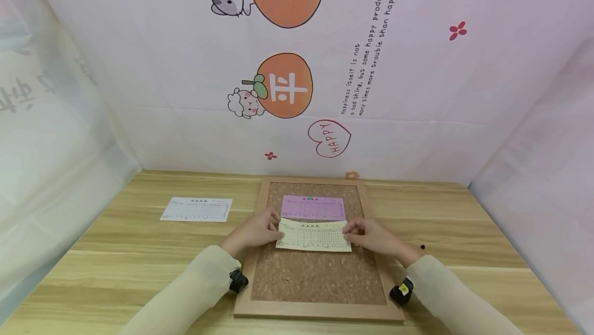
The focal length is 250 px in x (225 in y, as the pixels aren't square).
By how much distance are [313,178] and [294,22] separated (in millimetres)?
444

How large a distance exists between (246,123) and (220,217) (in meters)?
0.27

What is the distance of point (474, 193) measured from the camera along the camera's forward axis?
2.442 ft

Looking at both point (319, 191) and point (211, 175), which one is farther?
point (211, 175)

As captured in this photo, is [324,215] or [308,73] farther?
[324,215]

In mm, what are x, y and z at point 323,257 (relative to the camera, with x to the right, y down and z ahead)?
(55, 212, 524)

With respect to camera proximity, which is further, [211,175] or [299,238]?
[211,175]

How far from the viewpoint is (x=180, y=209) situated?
63.3 centimetres

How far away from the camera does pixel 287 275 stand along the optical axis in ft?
1.60

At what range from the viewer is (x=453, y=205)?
0.69m

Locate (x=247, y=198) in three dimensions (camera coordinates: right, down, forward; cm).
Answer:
(-13.6, 9.6, 68.0)

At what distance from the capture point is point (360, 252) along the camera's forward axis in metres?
0.53

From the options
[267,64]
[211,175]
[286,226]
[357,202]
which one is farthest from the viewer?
[211,175]

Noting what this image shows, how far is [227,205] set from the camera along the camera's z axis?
65.3cm

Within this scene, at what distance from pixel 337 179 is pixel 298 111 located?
27.3 cm

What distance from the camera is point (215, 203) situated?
0.66 m

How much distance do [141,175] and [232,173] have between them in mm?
273

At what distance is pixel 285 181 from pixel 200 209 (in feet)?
0.80

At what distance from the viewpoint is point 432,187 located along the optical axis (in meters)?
0.75

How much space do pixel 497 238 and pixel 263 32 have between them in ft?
2.42

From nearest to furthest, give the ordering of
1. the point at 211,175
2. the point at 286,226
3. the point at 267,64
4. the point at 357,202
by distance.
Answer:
the point at 267,64 < the point at 286,226 < the point at 357,202 < the point at 211,175

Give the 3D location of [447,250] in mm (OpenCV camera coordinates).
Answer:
(345, 211, 565)

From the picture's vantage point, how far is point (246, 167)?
0.74 metres
